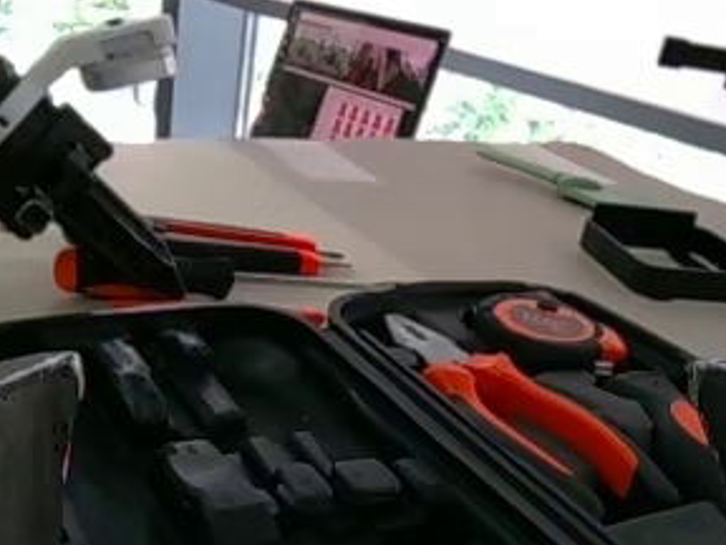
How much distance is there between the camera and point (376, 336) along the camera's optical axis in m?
0.429

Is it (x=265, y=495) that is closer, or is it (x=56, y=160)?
(x=265, y=495)

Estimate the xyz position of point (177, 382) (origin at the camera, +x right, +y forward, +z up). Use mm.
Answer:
(-67, 361, -40)

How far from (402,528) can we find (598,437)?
3.48 inches

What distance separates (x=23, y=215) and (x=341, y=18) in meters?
0.824

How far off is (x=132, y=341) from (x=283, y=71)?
95.0 centimetres

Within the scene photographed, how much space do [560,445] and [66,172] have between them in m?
0.237

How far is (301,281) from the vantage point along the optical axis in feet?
1.752

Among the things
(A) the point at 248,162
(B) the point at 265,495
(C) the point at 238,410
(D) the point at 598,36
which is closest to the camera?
(B) the point at 265,495

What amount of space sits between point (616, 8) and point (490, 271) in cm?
64.3

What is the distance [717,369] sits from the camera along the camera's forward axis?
98mm

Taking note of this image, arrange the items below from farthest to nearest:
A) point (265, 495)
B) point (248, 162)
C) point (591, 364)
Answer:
1. point (248, 162)
2. point (591, 364)
3. point (265, 495)

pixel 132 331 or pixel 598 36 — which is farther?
pixel 598 36

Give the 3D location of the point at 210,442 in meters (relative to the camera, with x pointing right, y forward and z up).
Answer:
(-0.052, 0.338, -0.058)

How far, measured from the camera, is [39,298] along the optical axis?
0.453 metres

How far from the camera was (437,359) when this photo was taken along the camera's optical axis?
39.7 centimetres

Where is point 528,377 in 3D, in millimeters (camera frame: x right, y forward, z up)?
(68, 407, -43)

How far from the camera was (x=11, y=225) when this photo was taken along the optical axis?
0.443m

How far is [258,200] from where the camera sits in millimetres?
664

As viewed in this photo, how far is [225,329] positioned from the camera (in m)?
0.401

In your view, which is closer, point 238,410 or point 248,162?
point 238,410

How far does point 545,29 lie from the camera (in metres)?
1.208

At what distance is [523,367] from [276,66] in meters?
0.954
